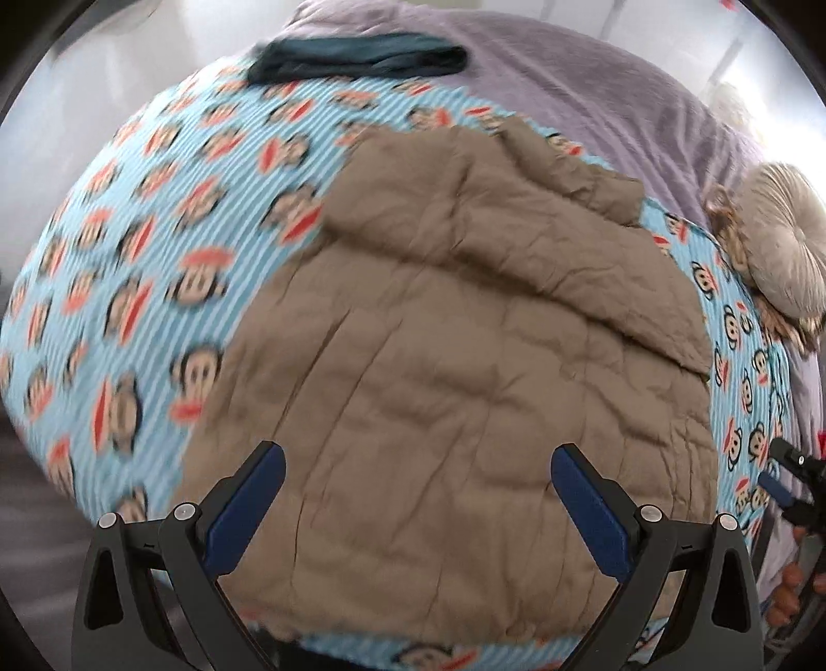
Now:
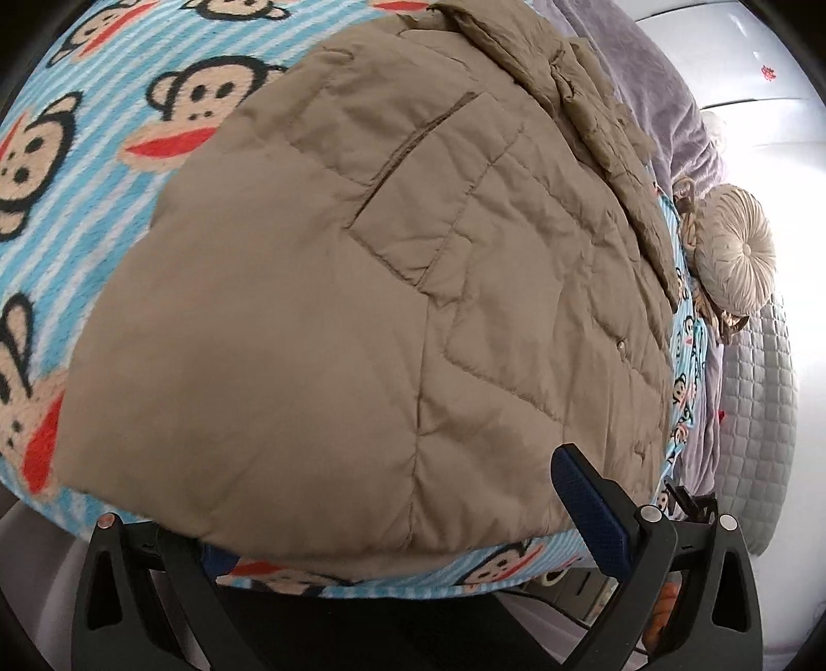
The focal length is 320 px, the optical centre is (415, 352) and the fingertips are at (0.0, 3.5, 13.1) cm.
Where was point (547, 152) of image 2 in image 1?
[415, 344]
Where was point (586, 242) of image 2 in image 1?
[472, 409]
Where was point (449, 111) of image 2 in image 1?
[315, 360]
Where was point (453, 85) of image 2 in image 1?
[314, 336]
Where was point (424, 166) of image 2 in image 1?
[297, 419]
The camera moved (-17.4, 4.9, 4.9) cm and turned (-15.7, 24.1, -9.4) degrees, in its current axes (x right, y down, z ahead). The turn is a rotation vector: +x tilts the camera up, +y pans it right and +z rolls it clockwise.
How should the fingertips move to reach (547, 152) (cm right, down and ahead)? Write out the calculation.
Match in image 1: (415, 344)
Lens distortion: too large to triangulate
Estimated depth ≈ 16.5 cm
Right of the camera ≈ 8.6 cm
Down from the camera ≈ -13.0 cm
From the fingertips = (right, down, depth) − fingertips = (8.6, -13.0, 16.5) − (0.0, 3.5, 13.1) = (8.6, -16.5, 3.4) cm
Between the fingers? no
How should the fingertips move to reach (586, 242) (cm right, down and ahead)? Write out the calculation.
Match in image 1: (472, 409)
Lens distortion: too large to triangulate
Estimated depth ≈ 18.3 cm
Right of the camera ≈ 11.5 cm
Down from the camera ≈ -7.4 cm
From the fingertips = (right, down, depth) − fingertips = (11.5, -7.4, 18.3) − (0.0, 3.5, 13.1) = (11.5, -10.9, 5.2) cm
Between the fingers? no
